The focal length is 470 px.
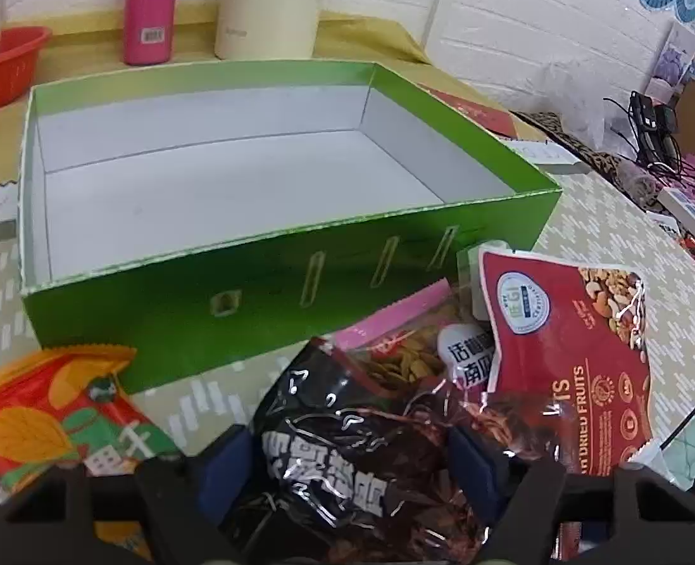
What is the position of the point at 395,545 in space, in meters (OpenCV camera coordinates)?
(0.013, 0.072, 0.116)

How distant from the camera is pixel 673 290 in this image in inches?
13.71

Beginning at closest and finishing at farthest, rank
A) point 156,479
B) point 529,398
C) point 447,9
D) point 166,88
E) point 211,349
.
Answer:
point 156,479 → point 529,398 → point 211,349 → point 166,88 → point 447,9

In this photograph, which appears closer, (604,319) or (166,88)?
(604,319)

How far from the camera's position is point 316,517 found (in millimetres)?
117

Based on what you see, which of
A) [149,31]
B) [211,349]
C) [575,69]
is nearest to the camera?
[211,349]

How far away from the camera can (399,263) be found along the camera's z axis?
0.712ft

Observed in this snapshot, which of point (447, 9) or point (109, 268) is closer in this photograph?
point (109, 268)

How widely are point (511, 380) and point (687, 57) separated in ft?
5.23

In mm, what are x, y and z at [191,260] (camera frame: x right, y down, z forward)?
(-52, -8, 151)

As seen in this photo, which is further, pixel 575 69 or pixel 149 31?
pixel 575 69

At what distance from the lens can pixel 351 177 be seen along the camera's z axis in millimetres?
347

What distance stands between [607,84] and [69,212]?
45.69 inches

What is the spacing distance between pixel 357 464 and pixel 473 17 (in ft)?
2.81

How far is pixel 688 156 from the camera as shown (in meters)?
1.07

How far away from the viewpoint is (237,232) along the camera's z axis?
10.69 inches

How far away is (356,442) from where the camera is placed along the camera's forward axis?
0.443ft

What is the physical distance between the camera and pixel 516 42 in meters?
0.83

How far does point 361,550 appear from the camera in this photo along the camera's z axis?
0.11 metres

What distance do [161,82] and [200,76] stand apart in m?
0.03

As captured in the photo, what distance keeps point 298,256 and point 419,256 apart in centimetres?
6.9

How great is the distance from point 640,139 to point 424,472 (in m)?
1.10

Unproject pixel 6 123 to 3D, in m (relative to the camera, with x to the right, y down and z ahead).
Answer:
(-0.317, -0.155, 0.336)
